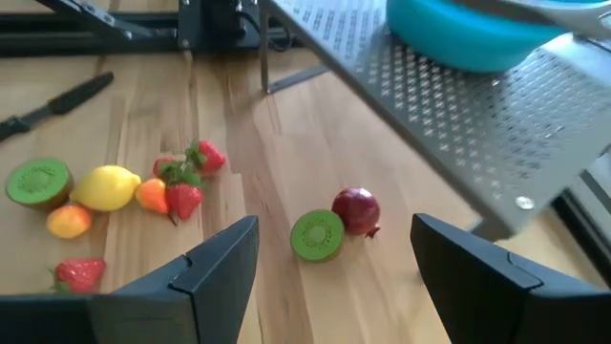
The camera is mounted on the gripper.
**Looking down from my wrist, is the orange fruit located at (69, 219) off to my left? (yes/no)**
Yes.

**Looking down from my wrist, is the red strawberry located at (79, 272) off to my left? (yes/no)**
Yes.

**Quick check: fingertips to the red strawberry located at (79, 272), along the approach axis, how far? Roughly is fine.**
Around 11 cm.

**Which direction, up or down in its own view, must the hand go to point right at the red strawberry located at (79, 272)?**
Down.

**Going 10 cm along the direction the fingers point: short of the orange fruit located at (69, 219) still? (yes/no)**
Yes.

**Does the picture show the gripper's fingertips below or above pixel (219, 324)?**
Above.

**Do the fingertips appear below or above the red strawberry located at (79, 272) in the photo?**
Above.

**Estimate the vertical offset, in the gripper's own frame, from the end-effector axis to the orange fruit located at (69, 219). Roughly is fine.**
Down 8 cm.

